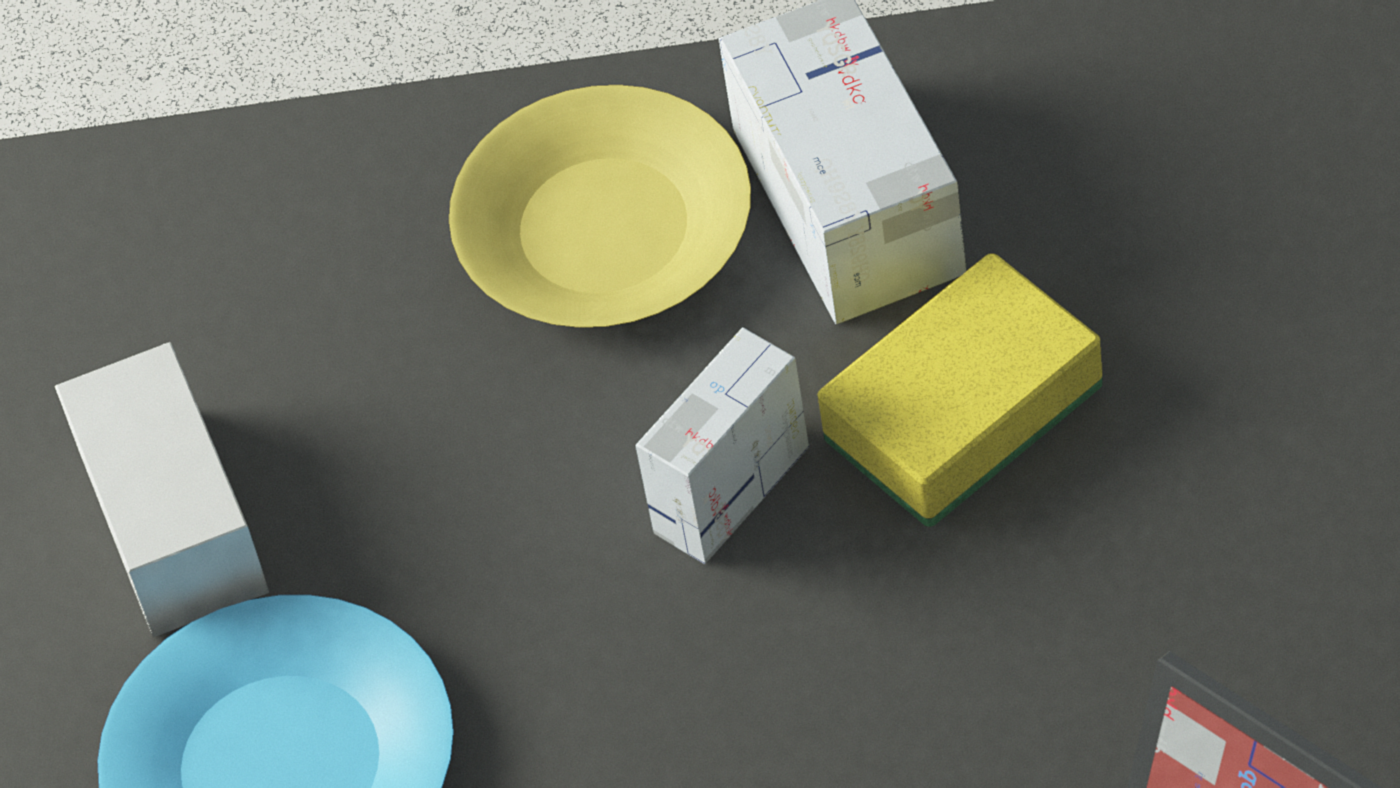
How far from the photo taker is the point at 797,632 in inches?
85.31

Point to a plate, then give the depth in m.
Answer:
(599, 206), 2.315 m

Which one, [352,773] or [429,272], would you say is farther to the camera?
[429,272]

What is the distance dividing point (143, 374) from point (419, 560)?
0.156 meters

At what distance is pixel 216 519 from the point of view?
216.7 cm

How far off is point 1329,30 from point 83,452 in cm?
64.3

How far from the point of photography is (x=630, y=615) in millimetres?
2182

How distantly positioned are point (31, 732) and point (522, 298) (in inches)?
12.32

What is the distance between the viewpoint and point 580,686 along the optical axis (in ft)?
7.095

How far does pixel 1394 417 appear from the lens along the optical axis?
2.200m

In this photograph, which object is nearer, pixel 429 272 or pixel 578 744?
pixel 578 744

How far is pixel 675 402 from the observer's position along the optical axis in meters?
2.158

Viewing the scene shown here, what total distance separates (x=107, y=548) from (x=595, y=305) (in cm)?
25.8

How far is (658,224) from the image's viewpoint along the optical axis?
7.563 ft

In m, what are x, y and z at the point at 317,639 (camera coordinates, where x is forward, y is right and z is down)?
(2.179, -0.175, 0.112)

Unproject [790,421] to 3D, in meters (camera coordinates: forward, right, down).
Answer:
(2.194, 0.042, 0.013)

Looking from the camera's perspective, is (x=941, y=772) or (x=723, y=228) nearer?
(x=941, y=772)

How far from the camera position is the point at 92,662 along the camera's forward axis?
2.199m
